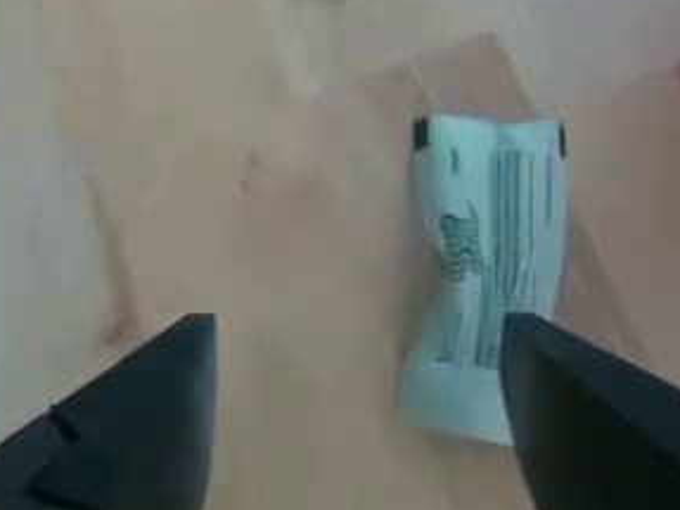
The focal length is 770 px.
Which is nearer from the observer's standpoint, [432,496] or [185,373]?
[185,373]

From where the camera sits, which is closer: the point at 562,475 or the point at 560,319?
the point at 562,475

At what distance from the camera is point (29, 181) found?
0.501 feet

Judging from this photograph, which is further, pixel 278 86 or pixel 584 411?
pixel 278 86

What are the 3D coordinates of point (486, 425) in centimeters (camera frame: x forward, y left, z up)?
(14.2, -2.6, -3.1)

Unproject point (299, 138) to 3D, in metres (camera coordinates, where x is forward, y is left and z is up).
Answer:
(0.154, 0.008, 0.023)

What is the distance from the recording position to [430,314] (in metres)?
0.148

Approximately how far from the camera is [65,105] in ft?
0.508

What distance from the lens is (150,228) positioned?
15.1cm

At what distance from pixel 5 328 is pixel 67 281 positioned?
15 mm

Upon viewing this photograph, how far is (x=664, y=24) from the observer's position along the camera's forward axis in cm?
15.6

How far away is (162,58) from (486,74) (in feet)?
0.217

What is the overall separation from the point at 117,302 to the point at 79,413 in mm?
79

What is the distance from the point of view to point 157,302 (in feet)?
0.490

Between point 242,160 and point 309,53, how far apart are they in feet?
0.085

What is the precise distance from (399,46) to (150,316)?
7.3 centimetres

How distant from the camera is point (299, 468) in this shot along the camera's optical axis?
145mm

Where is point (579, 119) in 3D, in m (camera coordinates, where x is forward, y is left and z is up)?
(0.154, -0.047, 0.027)

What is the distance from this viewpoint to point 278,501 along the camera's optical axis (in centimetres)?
14.4

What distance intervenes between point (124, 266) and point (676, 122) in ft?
0.368

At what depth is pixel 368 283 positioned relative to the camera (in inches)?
5.89
